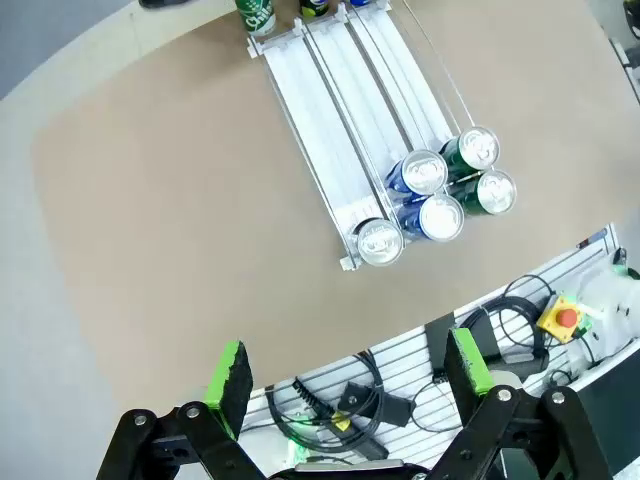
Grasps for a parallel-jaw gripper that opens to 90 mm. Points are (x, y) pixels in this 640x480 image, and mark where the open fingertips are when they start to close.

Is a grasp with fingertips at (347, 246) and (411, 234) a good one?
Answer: No

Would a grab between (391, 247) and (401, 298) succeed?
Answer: No

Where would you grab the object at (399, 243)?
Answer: [[368, 270], [385, 212]]

